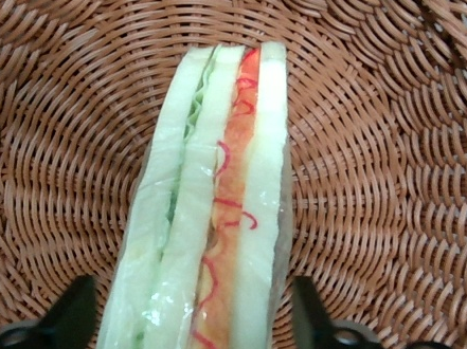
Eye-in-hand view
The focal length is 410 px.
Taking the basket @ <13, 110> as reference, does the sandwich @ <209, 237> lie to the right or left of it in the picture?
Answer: right
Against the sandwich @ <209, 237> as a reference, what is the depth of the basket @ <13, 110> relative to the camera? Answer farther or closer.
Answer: farther
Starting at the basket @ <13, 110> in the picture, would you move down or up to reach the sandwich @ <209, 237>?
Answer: down
